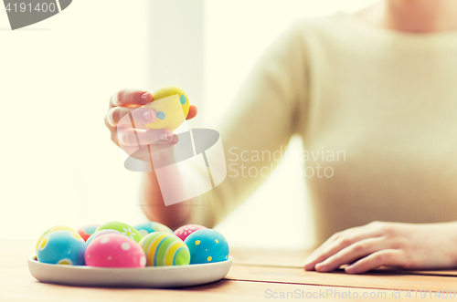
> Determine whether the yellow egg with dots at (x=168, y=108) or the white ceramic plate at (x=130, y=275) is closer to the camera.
The white ceramic plate
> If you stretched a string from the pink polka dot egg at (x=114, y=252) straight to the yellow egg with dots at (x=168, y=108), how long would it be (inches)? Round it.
8in
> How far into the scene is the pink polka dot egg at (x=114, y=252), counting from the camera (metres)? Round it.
0.51m
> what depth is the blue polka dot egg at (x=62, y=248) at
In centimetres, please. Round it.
54cm
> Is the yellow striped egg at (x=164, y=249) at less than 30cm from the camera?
Nope
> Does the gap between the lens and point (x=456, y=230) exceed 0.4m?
Yep
